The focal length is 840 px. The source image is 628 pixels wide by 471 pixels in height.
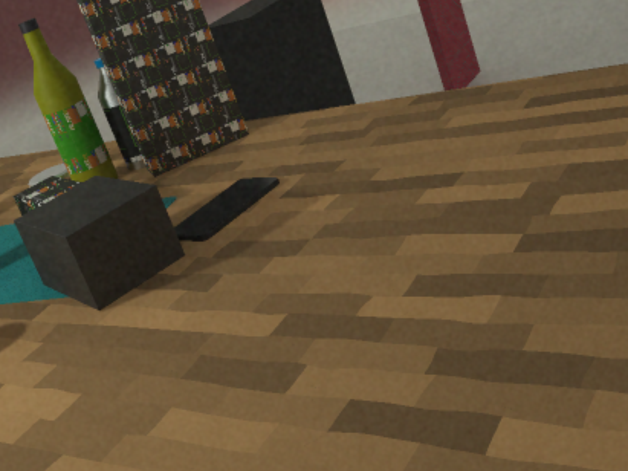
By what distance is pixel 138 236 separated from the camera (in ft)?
3.160

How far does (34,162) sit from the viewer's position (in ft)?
5.658

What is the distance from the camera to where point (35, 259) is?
103.8 centimetres

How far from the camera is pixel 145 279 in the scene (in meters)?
0.977

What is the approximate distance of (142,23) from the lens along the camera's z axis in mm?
1266

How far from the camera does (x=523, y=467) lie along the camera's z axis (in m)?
0.550

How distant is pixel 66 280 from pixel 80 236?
0.092 m

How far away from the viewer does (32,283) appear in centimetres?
108.8

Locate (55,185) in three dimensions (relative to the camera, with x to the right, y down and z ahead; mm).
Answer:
(-373, -70, 1182)

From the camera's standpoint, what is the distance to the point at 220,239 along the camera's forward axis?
40.29 inches

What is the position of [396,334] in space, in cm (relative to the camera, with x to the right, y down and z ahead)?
(6.7, 8.1, 72.2)

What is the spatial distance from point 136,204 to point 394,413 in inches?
17.62

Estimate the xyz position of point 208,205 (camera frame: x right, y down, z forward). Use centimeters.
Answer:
(-14.1, -3.9, 111.8)

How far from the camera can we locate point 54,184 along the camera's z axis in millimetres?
1192
